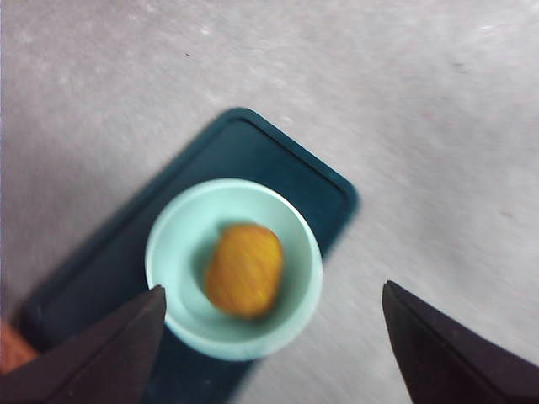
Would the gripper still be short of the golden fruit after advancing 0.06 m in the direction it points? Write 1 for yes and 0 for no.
1

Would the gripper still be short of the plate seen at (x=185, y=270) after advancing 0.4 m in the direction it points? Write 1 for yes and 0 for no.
0

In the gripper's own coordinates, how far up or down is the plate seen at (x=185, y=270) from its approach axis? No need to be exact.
down 0.09 m

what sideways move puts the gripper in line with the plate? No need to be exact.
left 0.08 m

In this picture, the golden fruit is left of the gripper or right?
left

